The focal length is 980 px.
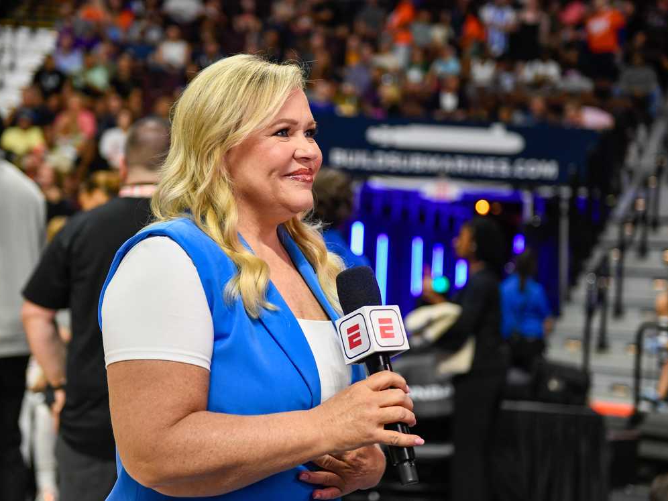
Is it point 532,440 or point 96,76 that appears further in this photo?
point 96,76

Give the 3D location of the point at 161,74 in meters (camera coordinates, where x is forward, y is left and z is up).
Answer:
(13.55, 2.37, 2.43)

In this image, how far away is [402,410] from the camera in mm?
1708

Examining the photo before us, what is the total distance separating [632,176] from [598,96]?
4.47ft

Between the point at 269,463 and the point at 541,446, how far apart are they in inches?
179

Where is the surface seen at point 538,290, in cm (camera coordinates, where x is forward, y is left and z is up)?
(865, -180, -35)

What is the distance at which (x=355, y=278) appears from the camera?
77.7 inches

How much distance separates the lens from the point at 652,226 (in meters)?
10.6

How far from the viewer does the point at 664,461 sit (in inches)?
261

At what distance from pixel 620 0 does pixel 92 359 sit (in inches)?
482

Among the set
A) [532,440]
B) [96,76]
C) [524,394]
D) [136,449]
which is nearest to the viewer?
[136,449]

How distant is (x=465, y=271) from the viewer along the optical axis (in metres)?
13.0

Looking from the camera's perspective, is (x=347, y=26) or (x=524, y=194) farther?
(x=347, y=26)

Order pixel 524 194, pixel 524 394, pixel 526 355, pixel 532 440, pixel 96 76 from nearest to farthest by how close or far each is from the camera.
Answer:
pixel 532 440 < pixel 524 394 < pixel 526 355 < pixel 524 194 < pixel 96 76

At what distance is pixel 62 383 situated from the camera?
11.3 feet

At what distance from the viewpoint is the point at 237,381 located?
1724 mm

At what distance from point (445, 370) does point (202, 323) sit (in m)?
4.11

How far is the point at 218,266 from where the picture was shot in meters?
1.77

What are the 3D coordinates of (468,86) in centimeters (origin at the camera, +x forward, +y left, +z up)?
(1214, -166, 202)

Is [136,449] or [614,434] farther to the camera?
[614,434]

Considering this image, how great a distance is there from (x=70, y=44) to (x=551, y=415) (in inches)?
438

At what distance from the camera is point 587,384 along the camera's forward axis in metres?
6.80

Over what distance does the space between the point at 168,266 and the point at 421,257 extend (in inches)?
444
